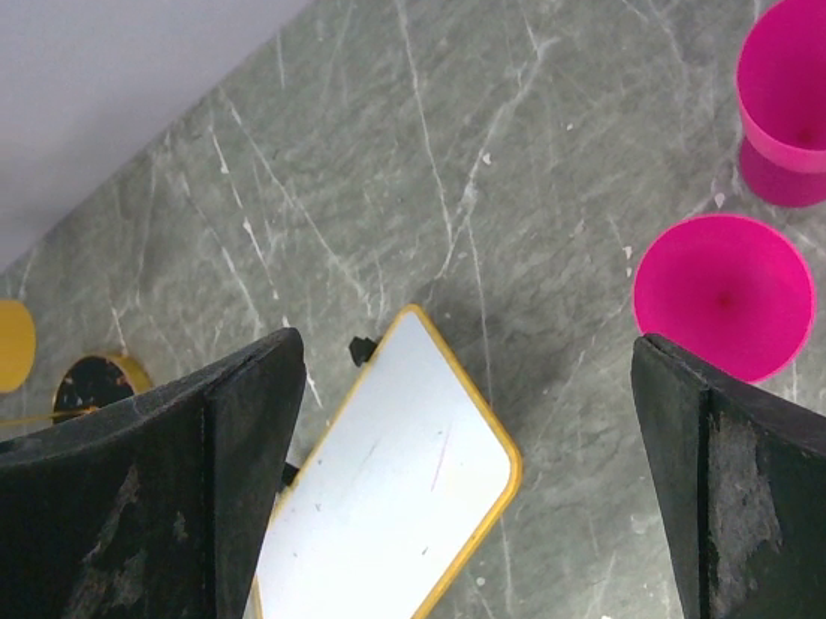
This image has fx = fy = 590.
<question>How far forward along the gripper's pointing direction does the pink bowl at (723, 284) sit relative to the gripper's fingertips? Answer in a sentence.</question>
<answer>Along where the gripper points, the separation between its tips and the pink bowl at (723, 284) is 148 millimetres.</answer>
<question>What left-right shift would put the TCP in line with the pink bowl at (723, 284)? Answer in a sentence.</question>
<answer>The lateral move that lines the hand up with the pink bowl at (723, 284) is 150 millimetres right.</answer>
